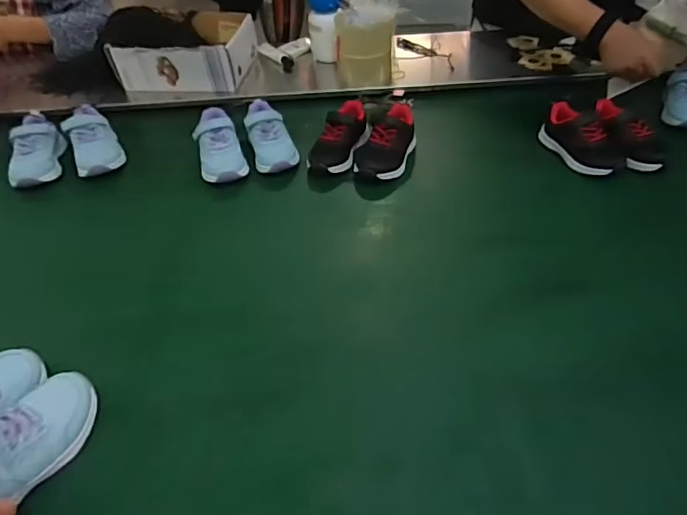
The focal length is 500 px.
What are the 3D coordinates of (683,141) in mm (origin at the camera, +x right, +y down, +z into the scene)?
(591, -202, 814)

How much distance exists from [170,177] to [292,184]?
202 millimetres

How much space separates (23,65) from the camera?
3.783 ft

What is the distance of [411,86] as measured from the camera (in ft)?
3.103

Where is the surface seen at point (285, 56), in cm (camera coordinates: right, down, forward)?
(-12.2, -43.2, 104.6)

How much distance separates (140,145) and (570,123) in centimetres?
72.9

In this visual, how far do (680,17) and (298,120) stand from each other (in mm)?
904

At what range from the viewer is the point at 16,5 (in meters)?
1.095

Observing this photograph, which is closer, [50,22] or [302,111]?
[302,111]

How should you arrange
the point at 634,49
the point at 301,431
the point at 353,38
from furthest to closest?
the point at 353,38
the point at 634,49
the point at 301,431

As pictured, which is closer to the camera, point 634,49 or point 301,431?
point 301,431

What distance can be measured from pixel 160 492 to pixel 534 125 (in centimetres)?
73.7

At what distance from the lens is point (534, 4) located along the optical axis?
2.746 ft

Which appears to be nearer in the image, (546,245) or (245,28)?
(546,245)

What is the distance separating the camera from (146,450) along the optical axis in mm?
487

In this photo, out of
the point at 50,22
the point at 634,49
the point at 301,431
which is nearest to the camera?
the point at 301,431

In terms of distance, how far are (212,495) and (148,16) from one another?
3.007 ft

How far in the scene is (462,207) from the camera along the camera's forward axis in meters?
0.718

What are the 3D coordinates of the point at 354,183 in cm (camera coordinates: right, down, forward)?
(1.9, -11.8, 77.2)

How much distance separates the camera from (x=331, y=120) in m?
0.791

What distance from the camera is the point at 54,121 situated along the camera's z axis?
33.76 inches

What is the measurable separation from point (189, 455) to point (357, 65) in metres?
0.734

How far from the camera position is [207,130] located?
2.603 ft
